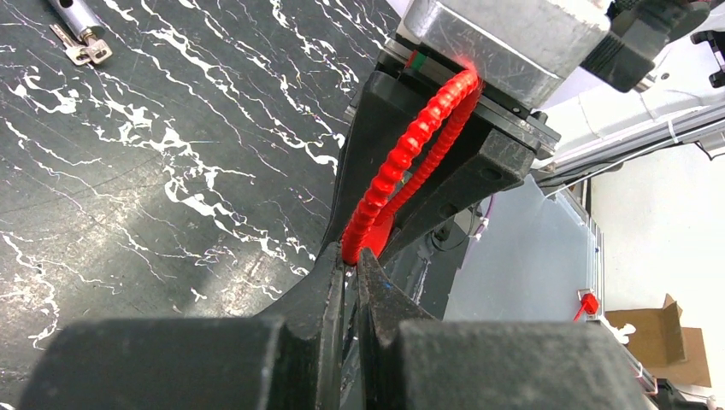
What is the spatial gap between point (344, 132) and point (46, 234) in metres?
0.334

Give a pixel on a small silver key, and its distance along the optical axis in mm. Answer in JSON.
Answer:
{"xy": [80, 55], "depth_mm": 325}

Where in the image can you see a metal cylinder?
(73, 15)

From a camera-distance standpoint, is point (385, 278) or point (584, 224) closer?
point (385, 278)

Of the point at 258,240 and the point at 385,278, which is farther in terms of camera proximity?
the point at 258,240

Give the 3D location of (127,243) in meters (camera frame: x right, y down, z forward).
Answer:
(-0.190, 0.029, 0.306)

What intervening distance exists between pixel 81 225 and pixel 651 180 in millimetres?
3390

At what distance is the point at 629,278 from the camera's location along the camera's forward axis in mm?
2289

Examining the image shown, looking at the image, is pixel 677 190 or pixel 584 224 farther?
pixel 677 190

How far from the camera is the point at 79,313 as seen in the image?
27.3 centimetres

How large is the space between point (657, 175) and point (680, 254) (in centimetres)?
78.1

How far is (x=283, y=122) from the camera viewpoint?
44.1cm

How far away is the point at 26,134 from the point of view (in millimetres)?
286

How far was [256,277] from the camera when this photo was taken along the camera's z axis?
365 millimetres

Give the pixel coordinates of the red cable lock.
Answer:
[410, 149]

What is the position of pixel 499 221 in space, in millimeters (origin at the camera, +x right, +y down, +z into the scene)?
(263, 24, 673)

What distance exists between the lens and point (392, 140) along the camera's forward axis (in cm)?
15.1

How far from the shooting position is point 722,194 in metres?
2.254

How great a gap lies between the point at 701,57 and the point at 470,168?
37.7 cm

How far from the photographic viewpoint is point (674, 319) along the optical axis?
1.780 metres
